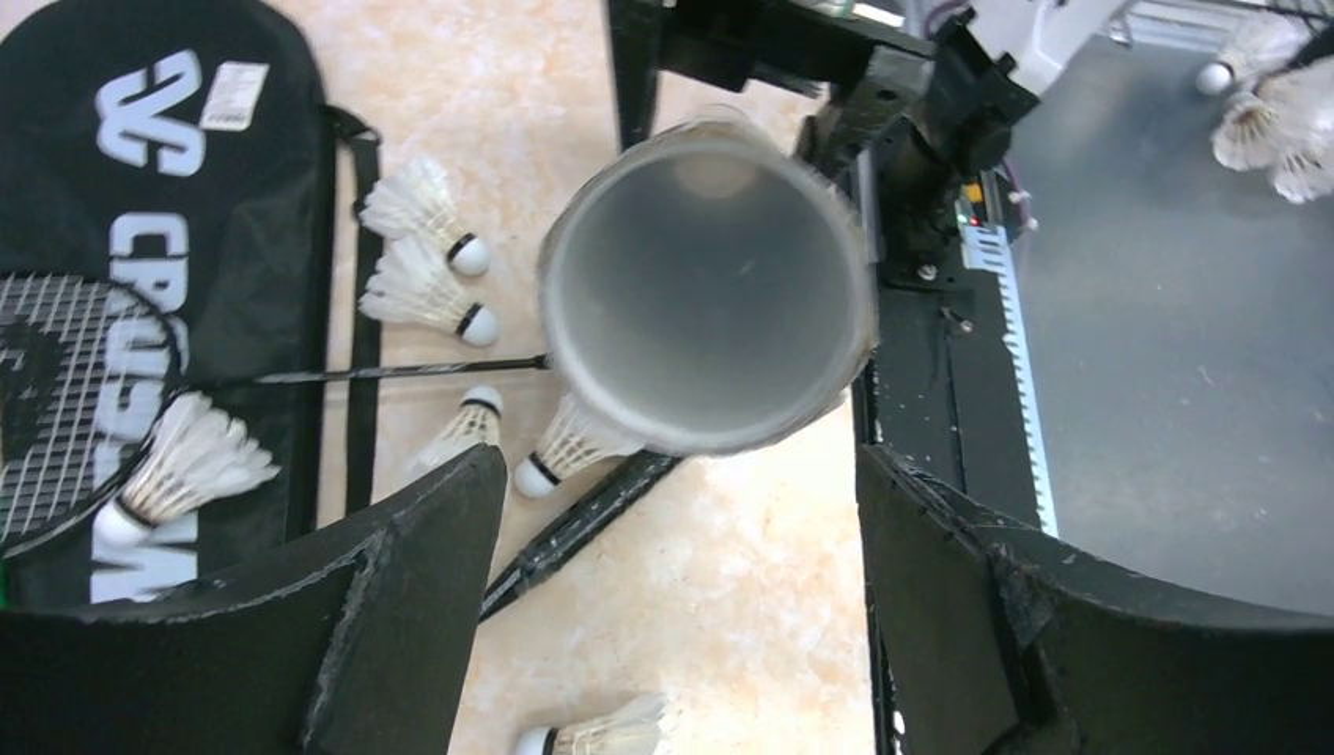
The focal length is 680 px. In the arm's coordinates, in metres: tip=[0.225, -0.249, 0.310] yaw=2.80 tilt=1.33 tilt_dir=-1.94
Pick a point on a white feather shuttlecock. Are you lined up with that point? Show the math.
White feather shuttlecock: at (409, 208)
Going straight down, the gripper lands at: (677, 467)
Offset right in the picture ≈ -0.162 m
Offset up in the picture ≈ 0.260 m
Picture right, in the arm's axes = (cos(yaw), sin(yaw)) = (cos(2.80), sin(2.80)) = (-0.942, 0.335)
Picture up, in the arm's axes = (-sin(yaw), cos(yaw)) = (-0.335, -0.942)
Move = offset right · picture right + offset up · picture up = -0.162 · (-0.942, 0.335) + 0.260 · (-0.335, -0.942) = (0.066, -0.299) m
Goal = tip + move = (0.225, -0.249) + (0.066, -0.299) = (0.291, -0.548) m
Length of the move = √(0.066² + (-0.299)²) = 0.306 m
Lined up (within 0.02 m)? 0.306 ≥ 0.02, so no
